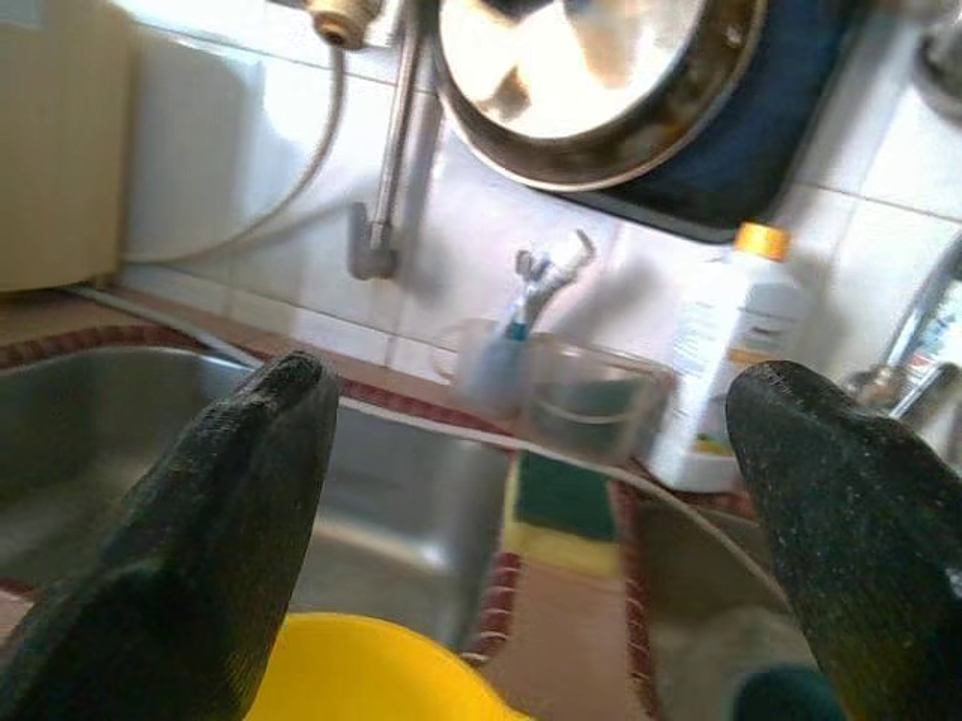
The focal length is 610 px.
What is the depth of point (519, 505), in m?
0.38
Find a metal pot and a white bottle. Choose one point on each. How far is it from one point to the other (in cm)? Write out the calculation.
Metal pot: pixel (573, 93), depth ≈ 47.4 cm
White bottle: pixel (746, 307), depth ≈ 46.5 cm
Offset across the image ≈ 21.3 cm
Depth offset = 47.4 - 46.5 = 0.9 cm
Total distance = √(offset across the image² + depth offset²) = √(21.3² + 0.9²) = 21.3 cm
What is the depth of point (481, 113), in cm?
50.5
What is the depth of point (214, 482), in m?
0.06
